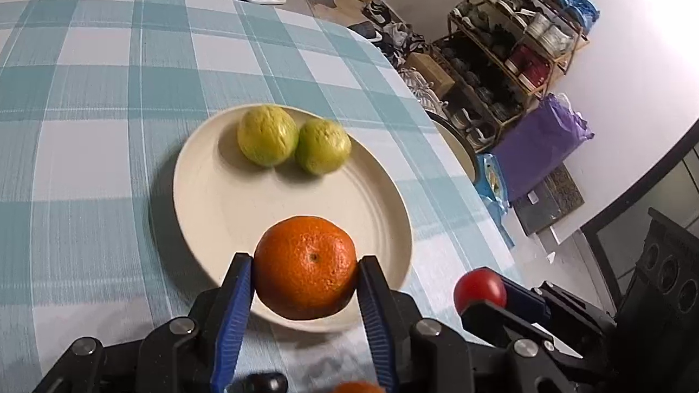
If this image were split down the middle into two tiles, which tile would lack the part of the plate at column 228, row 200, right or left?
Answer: Right
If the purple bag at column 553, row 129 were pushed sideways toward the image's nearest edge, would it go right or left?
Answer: Right
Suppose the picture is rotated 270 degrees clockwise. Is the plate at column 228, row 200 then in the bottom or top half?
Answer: Bottom
